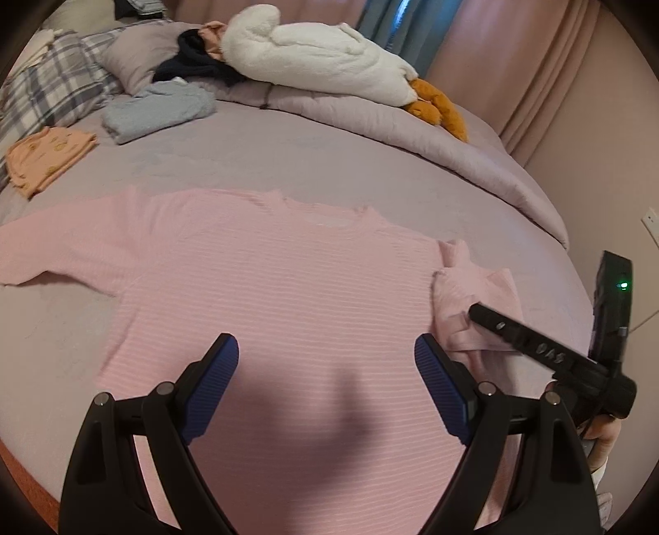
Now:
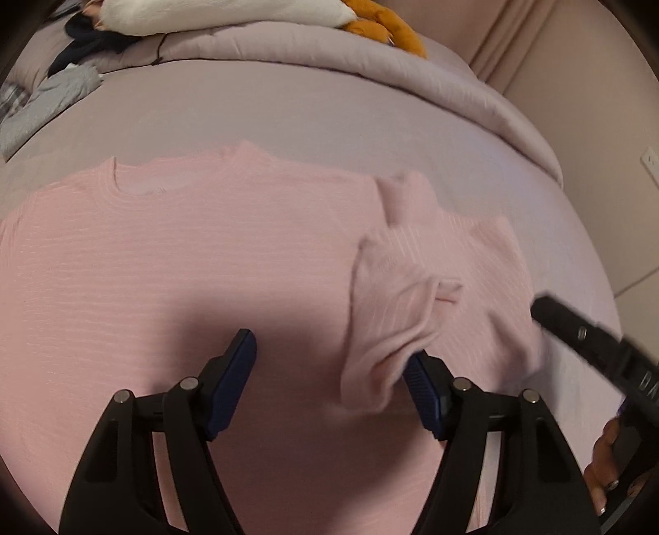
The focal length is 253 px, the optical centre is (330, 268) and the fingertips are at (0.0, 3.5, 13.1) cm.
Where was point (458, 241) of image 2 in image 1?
[480, 281]
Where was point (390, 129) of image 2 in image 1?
[442, 205]
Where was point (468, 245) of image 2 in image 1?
[485, 284]
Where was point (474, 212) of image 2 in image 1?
[491, 266]
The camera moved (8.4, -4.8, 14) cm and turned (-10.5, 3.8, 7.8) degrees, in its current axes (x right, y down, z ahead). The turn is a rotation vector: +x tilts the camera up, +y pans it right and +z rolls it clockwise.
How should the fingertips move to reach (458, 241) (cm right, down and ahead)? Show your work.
Same point in image 1: (480, 281)
Lens distortion: significant, but it mostly cancels in the depth
With the camera's turn undone = (480, 281) rotated by (10.5, -3.8, -7.8) degrees = (457, 216)
Shift in y = 216 - 241 = -25 px
Pixels from centre = 216 - 268 = -52 px
Depth = (focal length * move down - pixels from centre * move ahead) / shift = (253 * (-4.8) - (-52) * 14) / (-25) = (-1214.4 - (-728)) / (-25) = -486.4 / (-25) = 19.5 cm
Right of the camera ≈ 10.9 cm
Down from the camera ≈ -2.3 cm
Offset = (right, down, depth) - fingertips = (10.9, -2.3, 19.5) - (0.0, 3.5, 13.1) = (10.9, -5.8, 6.4) cm
If I closed now, would that point be between the fingertips? no
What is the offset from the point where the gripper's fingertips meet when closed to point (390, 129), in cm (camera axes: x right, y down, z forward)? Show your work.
Same point in image 1: (442, 205)
Lens distortion: too large to triangulate
Depth ≈ 26.9 cm
Right of the camera ≈ 7.3 cm
Down from the camera ≈ -17.1 cm
Offset = (right, down, depth) - fingertips = (7.3, -17.1, 26.9) - (0.0, 3.5, 13.1) = (7.3, -20.6, 13.8) cm
If I closed now, would that point be between the fingertips? no
